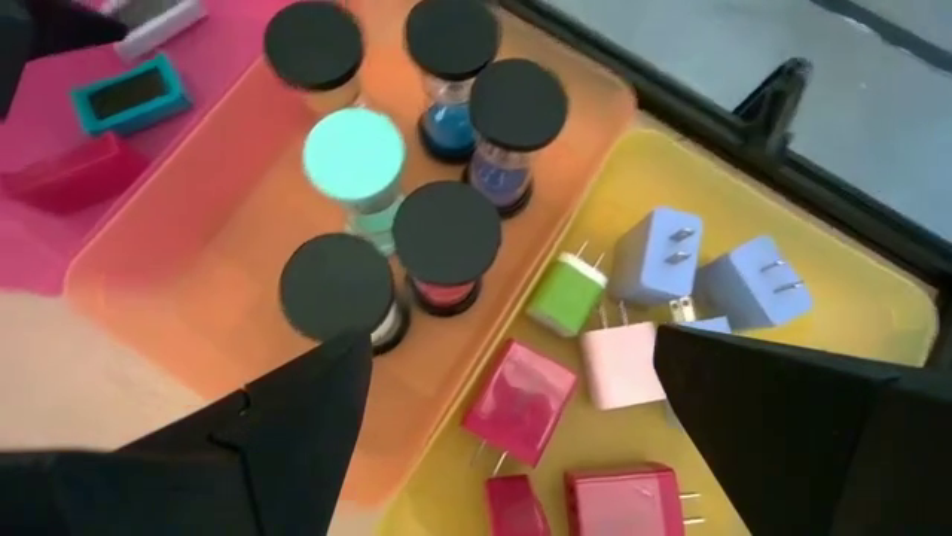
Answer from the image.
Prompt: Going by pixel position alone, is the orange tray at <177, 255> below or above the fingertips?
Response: above

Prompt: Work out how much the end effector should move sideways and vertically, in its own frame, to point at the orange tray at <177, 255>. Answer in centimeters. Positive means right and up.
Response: (-18.4, -3.6)

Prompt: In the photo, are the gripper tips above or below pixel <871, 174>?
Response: below

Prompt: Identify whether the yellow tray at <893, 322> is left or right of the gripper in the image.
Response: right

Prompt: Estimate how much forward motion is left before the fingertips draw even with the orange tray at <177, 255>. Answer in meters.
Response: 0.169

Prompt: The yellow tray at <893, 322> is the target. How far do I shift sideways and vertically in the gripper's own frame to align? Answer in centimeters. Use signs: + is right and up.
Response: (22.2, -6.6)

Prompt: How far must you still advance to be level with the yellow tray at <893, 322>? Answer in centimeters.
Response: 14.2

